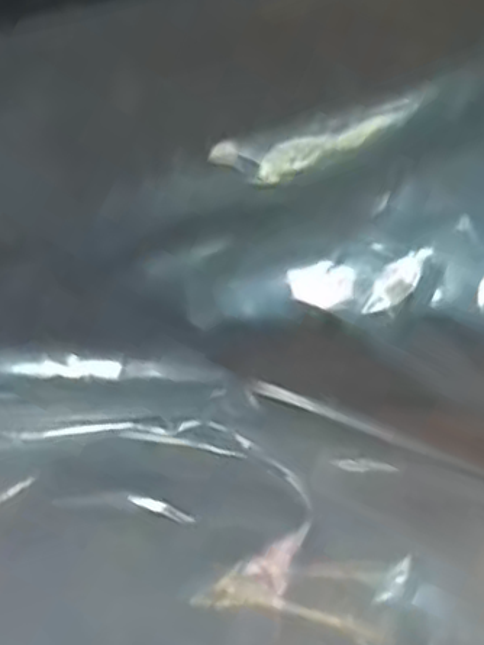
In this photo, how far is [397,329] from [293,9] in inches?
5.82

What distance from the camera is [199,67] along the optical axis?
380mm

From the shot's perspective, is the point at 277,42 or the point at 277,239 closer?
the point at 277,239

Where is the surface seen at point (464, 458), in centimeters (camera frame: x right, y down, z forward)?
(8.4, 5.2, 34.9)

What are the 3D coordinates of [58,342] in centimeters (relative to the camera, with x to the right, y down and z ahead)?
(-6.7, 0.7, 34.7)

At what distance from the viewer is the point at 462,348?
1.124ft

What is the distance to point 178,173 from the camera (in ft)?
1.189

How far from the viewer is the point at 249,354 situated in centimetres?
34.3

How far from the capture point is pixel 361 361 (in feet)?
1.129

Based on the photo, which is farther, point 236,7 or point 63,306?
point 236,7

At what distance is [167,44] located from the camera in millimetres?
386

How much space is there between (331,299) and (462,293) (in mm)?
49

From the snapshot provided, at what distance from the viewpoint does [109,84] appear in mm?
379

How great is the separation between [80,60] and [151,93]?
34 millimetres

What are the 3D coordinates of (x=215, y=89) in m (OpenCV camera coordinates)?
(-0.011, -0.094, 0.375)

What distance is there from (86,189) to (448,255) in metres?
0.140

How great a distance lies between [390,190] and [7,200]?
0.478 feet

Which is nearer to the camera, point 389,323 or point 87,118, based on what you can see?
point 389,323

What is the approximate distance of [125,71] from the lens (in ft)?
1.254

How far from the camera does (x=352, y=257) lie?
34.2 centimetres

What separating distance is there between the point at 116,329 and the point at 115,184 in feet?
0.191
